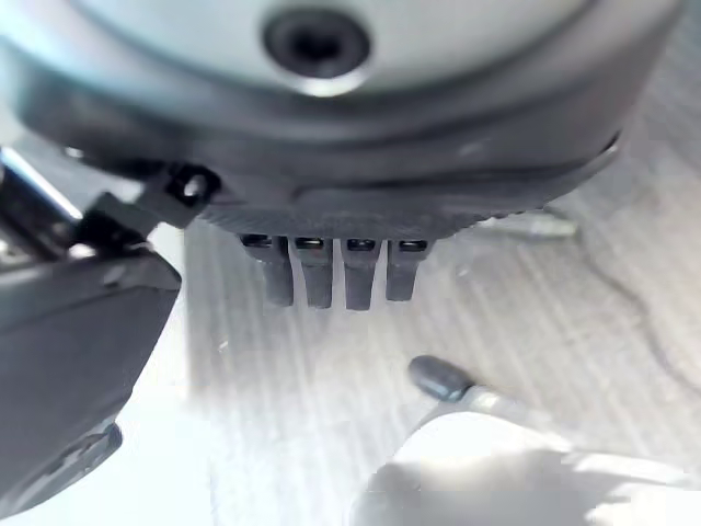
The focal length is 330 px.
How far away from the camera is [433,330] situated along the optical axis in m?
0.677

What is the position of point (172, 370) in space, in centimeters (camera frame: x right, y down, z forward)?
(-40.9, 22.1, 76.4)

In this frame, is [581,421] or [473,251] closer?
[581,421]

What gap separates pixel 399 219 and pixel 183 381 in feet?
2.681

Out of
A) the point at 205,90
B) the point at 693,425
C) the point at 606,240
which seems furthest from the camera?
the point at 606,240

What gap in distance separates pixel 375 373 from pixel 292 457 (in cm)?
22.8

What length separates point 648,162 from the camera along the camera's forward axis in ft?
2.284

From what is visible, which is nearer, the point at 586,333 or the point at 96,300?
the point at 96,300

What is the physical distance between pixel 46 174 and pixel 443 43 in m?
0.064

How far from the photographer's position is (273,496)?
633 mm

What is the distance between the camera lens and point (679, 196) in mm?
655

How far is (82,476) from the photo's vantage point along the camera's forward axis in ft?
0.292

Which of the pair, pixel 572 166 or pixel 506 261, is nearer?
pixel 572 166

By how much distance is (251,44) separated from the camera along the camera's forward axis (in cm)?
4.3

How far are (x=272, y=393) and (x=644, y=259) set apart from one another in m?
0.783

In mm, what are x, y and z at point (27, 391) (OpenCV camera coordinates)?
(-57, 21, 58)

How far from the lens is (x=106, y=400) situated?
78mm

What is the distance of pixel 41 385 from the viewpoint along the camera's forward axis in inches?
2.36

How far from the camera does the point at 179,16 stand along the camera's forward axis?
0.134 feet

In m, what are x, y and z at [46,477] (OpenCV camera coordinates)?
(-0.067, 0.045, 0.072)

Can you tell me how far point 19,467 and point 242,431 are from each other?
0.711m

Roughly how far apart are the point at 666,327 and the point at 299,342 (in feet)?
2.256

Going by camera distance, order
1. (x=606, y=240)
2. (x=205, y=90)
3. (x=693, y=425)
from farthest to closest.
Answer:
(x=606, y=240) > (x=693, y=425) > (x=205, y=90)
